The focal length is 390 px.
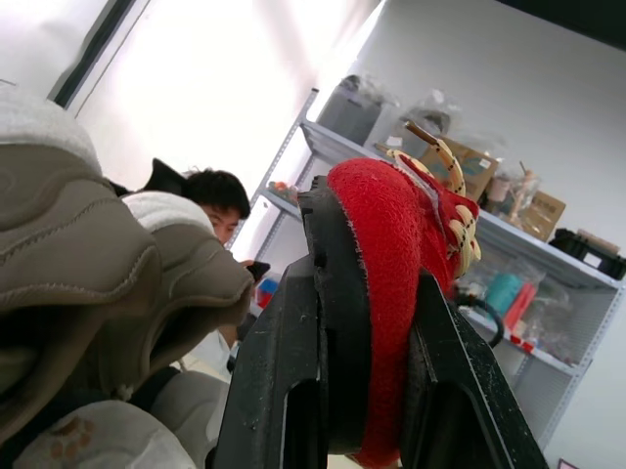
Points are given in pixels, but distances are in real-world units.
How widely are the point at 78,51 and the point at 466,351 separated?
1211 millimetres

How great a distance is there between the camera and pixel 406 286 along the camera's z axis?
2.63 inches

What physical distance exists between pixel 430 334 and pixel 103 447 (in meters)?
0.148

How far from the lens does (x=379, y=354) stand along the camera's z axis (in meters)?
0.064

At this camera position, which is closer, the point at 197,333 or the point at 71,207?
the point at 71,207

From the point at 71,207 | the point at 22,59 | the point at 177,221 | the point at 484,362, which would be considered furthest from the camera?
the point at 22,59

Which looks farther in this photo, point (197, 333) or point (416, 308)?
point (197, 333)

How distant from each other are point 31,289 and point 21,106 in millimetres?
72

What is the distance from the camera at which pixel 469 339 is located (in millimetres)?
64

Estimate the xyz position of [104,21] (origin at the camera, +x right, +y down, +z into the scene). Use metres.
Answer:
(-0.547, -0.547, 0.977)

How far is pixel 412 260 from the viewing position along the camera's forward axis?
6.9 cm

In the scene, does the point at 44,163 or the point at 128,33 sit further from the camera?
the point at 128,33

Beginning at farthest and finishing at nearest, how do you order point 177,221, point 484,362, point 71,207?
point 177,221 → point 71,207 → point 484,362

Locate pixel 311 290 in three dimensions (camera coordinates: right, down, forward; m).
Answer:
(-0.001, 0.011, 0.072)

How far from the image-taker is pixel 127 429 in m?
0.157

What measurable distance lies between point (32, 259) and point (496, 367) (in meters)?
0.123

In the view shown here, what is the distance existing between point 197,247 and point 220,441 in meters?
0.167

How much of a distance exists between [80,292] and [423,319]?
104 mm

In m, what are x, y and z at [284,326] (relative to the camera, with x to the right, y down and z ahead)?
(-0.005, 0.015, 0.063)

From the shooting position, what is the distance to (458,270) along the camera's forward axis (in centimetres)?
11.0

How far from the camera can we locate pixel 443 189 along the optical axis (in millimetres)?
118

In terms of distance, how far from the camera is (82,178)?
0.449 ft

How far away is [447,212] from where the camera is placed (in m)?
0.104
